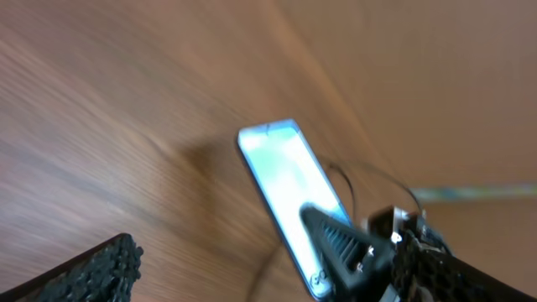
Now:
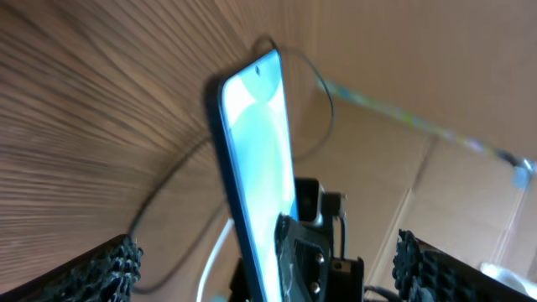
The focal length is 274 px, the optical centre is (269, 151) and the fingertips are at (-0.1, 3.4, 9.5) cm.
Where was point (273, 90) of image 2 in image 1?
[285, 141]
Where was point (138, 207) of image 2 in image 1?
[247, 293]
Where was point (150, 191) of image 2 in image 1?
[253, 280]
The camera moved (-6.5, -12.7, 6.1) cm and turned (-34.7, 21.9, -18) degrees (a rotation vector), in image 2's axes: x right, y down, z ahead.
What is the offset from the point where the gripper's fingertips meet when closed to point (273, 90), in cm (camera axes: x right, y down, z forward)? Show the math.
In image 1: (285, 141)
Lens distortion: small
Corrected for the turn = (285, 141) rotated by (34.7, -21.9, 18) degrees = (202, -72)
Disparity in y = -72 − 90 = -162 px
Pixels from centre = -72 − 151 = -223 px
Depth = (focal length × move down − pixels from centre × move ahead) ÷ disparity = (274 × (-12.7) − (-223) × 6.1) ÷ (-162) = (-3479.8 − (-1360.3)) ÷ (-162) = -2119.5 ÷ (-162) = 13.1 cm
Right of the camera = (x − centre x) × depth ÷ focal length = (273 − 269) × 13.1 ÷ 274 = 0.2 cm
Down from the camera = (y − centre y) × depth ÷ focal length = (90 − 151) × 13.1 ÷ 274 = -2.9 cm
From the fingertips = (right, down, depth) − fingertips = (0.2, -2.9, 13.1) − (-0.1, 3.4, 9.5) = (0.3, -6.3, 3.6) cm
Between the fingers? no
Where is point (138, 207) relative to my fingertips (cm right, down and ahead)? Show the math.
In image 1: (247, 293)
Lens distortion: small
Corrected for the turn = (247, 293) rotated by (34.7, -21.9, 18) degrees = (120, 91)
Disparity in y = 91 − 207 = -116 px
Pixels from centre = 91 − 151 = -60 px
Depth = (focal length × move down − pixels from centre × move ahead) ÷ disparity = (274 × (-12.7) − (-60) × 6.1) ÷ (-116) = (-3479.8 − (-366)) ÷ (-116) = -3113.8 ÷ (-116) = 26.8 cm
Right of the camera = (x − centre x) × depth ÷ focal length = (138 − 269) × 26.8 ÷ 274 = -12.8 cm
Down from the camera = (y − centre y) × depth ÷ focal length = (207 − 151) × 26.8 ÷ 274 = 5.5 cm
From the fingertips = (right, down, depth) − fingertips = (-12.8, 5.5, 26.8) − (-0.1, 3.4, 9.5) = (-12.7, 2.1, 17.3) cm
Between the fingers? no
